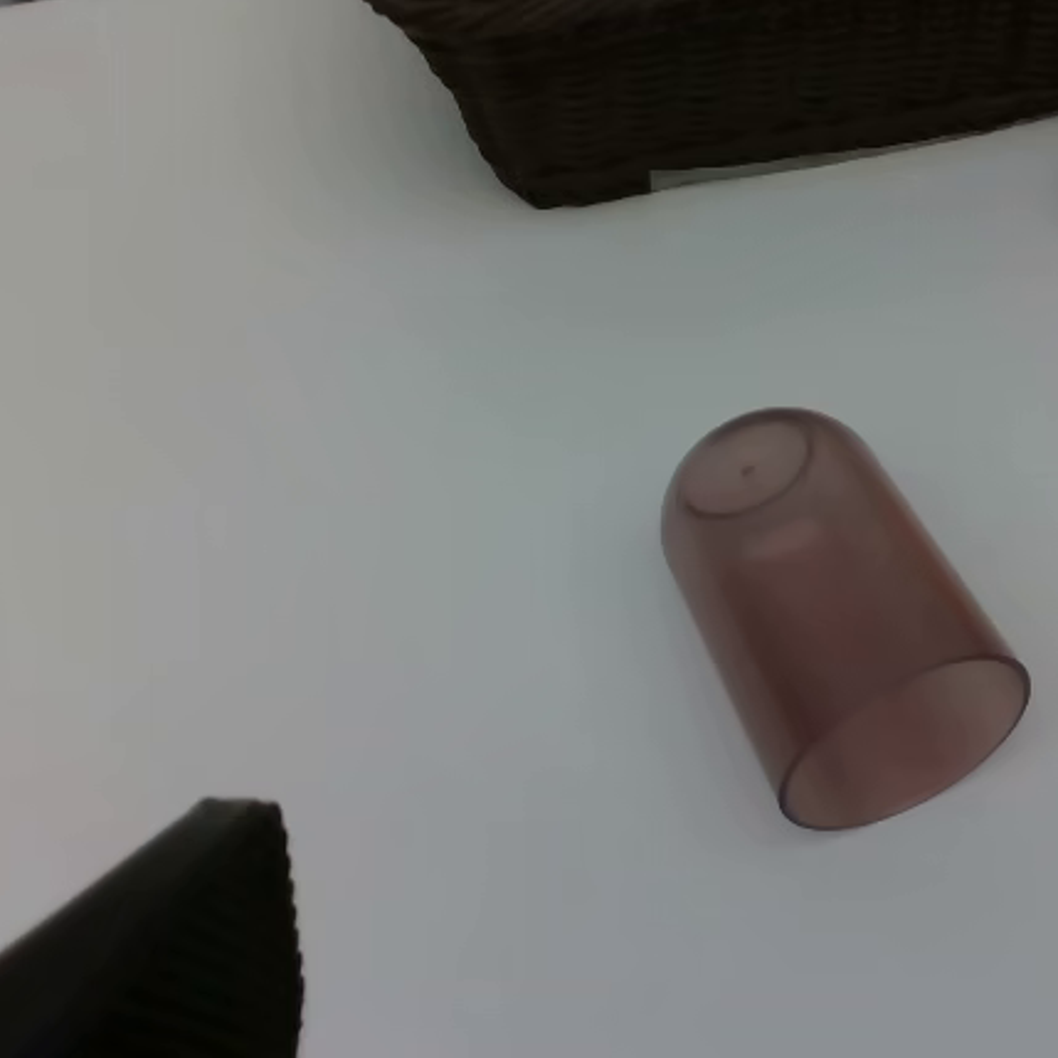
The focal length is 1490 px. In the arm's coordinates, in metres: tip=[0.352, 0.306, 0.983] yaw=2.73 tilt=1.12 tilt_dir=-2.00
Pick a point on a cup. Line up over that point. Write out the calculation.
Cup: at (839, 617)
Spot straight below the gripper: below the picture
Gap right in the picture ≈ 0.026 m
Gap up in the picture ≈ 0.135 m
Picture right, in the arm's axes = (cos(yaw), sin(yaw)) = (cos(2.73), sin(2.73)) = (-0.916, 0.400)
Picture up, in the arm's axes = (-sin(yaw), cos(yaw)) = (-0.400, -0.916)
Move = gap right × picture right + gap up × picture up = 0.026 × (-0.916, 0.400) + 0.135 × (-0.400, -0.916) = (-0.078, -0.113) m
Target = tip + move = (0.352, 0.306) + (-0.078, -0.113) = (0.274, 0.193) m
Length of the move = √((-0.078)² + (-0.113)²) = 0.137 m
Lined up to begin with (within 0.02 m)? 0.137 ≥ 0.02, so no
